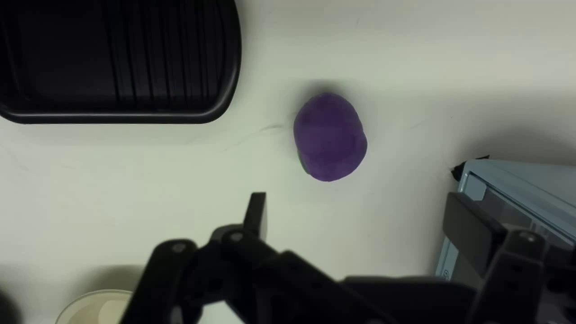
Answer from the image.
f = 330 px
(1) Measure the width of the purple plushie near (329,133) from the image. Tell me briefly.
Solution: Around 7.0 centimeters across.
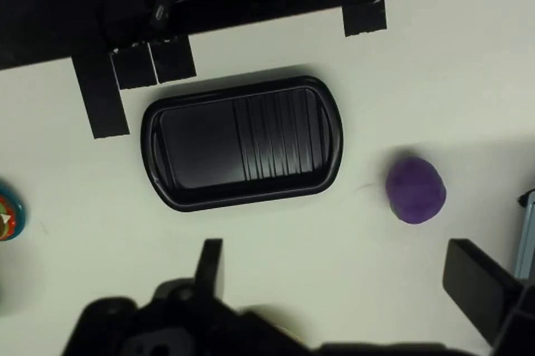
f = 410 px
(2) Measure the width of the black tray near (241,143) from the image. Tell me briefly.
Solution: Around 15.3 centimeters across.
